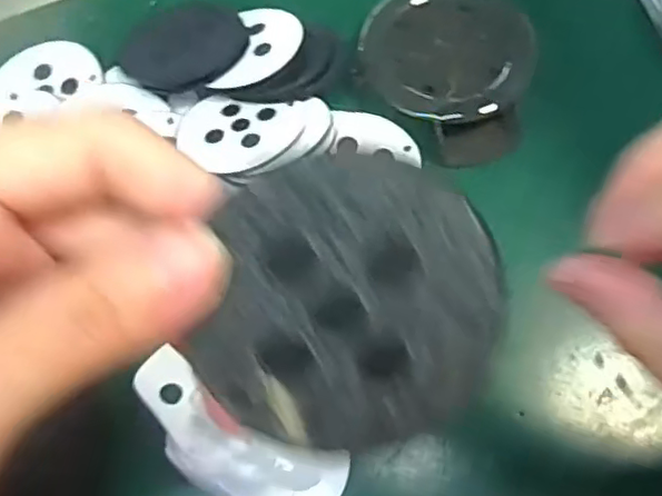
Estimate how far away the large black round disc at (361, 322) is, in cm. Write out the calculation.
Endpoints: (183, 337), (499, 337)
Physical span ≈ 6.1 cm
Apparent span = 499 - 183 = 316 px
Focal length ≈ 640 px
Depth = focal length * physical span / apparent span = 640 * 6.1 / 316 = 12.4 cm
